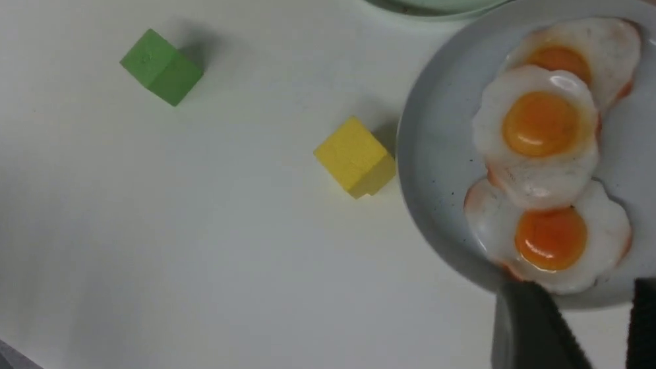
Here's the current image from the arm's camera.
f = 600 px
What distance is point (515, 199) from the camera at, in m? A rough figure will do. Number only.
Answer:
0.33
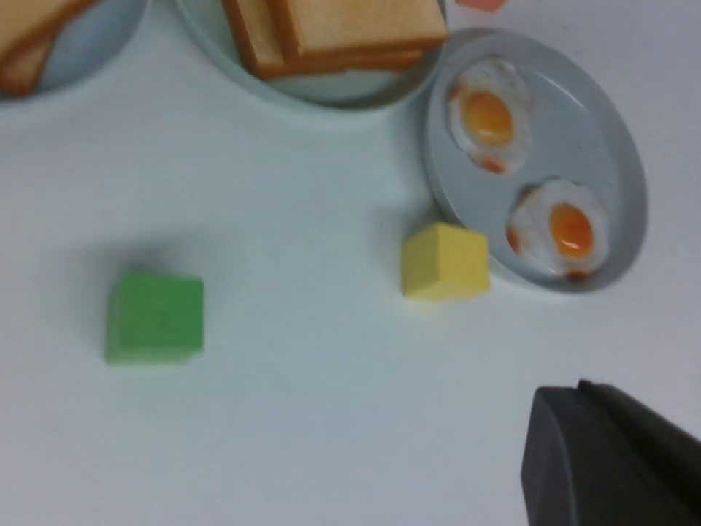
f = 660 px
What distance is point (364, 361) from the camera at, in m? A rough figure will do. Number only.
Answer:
0.35
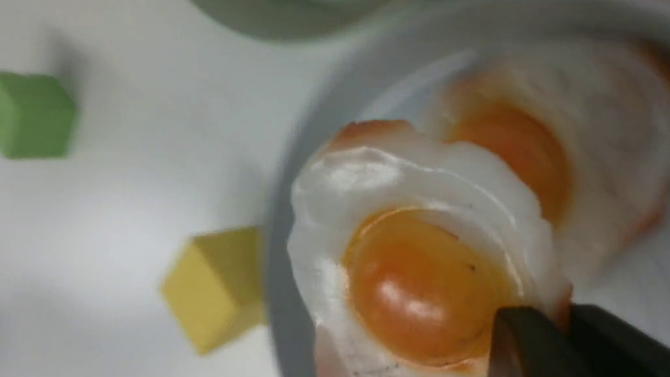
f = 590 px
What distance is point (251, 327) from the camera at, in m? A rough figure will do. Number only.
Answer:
0.24
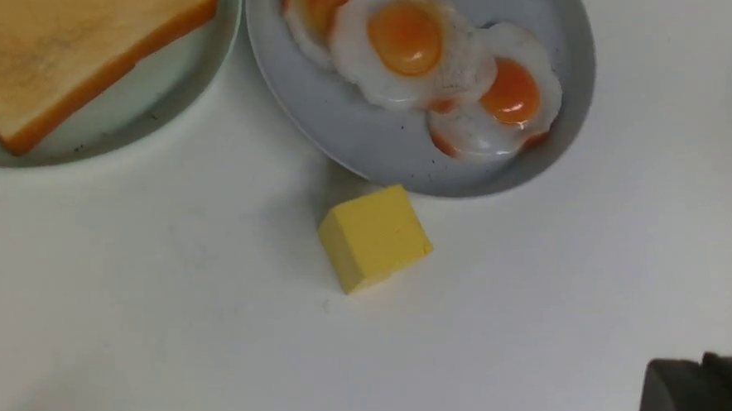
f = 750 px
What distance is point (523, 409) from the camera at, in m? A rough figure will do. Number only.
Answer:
0.35
